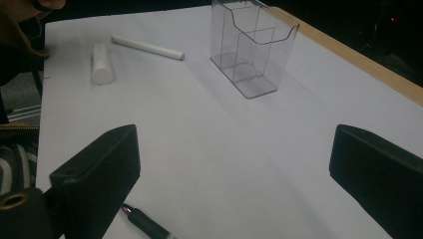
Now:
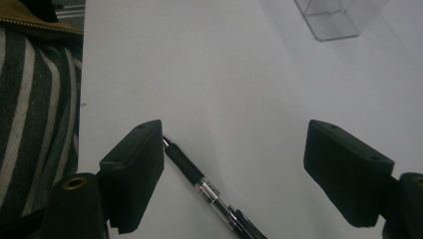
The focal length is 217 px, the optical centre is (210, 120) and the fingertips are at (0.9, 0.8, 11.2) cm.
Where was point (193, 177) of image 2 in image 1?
[159, 236]
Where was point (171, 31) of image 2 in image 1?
[124, 109]
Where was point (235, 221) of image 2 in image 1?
out of view
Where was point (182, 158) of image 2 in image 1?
[145, 221]
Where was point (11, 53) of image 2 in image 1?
out of view
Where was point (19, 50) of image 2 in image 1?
out of view
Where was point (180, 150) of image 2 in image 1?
[142, 214]
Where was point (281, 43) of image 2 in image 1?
[220, 105]
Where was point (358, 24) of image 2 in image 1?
[274, 82]
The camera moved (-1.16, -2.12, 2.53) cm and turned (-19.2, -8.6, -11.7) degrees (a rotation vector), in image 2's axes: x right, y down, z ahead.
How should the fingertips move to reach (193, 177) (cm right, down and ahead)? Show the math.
In image 1: (159, 236)
Lens distortion: small
With the camera's turn undone = (159, 236) rotated by (19.2, 8.6, 11.7) degrees = (183, 145)
Parallax in y = 145 - 177 = -32 px
Pixels from centre = 145 - 120 = 25 px
Depth = (focal length * move down - pixels from centre * move ahead) / parallax = (217 * (-2.12) - 25 * 2.53) / (-32) = (-460.04 - 63.25) / (-32) = -523.29 / (-32) = 16.4 cm
Right of the camera = (x - centre x) * depth / focal length = (193 - 210) * 16.4 / 217 = -1.3 cm
Down from the camera = (y - centre y) * depth / focal length = (177 - 120) * 16.4 / 217 = 4.3 cm
From the fingertips = (right, down, depth) - fingertips = (-1.3, 4.3, 16.4) - (0.9, 0.8, 11.2) = (-2.2, 3.5, 5.2) cm
Would the fingertips close on that exact spot? no
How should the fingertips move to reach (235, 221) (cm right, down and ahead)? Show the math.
In image 1: out of view, so can't triangulate
Depth ≈ 16.1 cm
Right of the camera = (x - centre x) * depth / focal length = (235 - 210) * 16.1 / 217 = 1.9 cm
Down from the camera = (y - centre y) * depth / focal length = (221 - 120) * 16.1 / 217 = 7.5 cm
From the fingertips = (right, down, depth) - fingertips = (1.9, 7.5, 16.1) - (0.9, 0.8, 11.2) = (1.0, 6.7, 4.9) cm
Would the fingertips close on that exact spot? no
